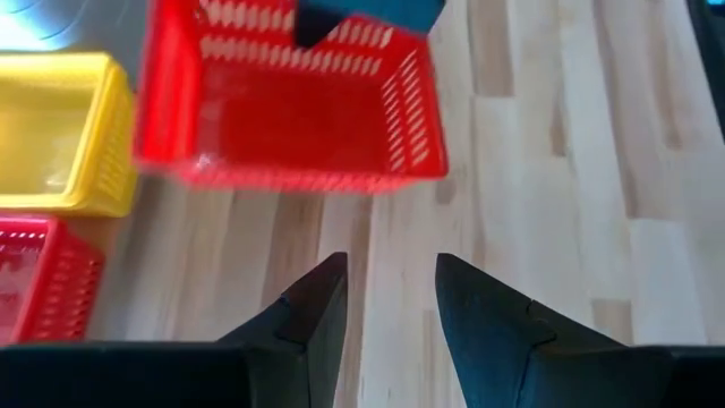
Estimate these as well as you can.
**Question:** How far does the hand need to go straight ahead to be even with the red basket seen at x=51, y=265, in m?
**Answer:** Around 0.103 metres.

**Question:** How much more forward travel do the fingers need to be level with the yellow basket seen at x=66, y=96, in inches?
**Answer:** Around 8.4 inches.

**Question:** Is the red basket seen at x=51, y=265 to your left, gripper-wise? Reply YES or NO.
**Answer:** YES.

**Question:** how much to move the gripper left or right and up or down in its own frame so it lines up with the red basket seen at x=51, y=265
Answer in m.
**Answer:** Left: 0.206 metres, then down: 0.056 metres.

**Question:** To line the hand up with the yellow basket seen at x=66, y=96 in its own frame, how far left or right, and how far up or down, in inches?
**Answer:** Left: 10.1 inches, then up: 1.5 inches.

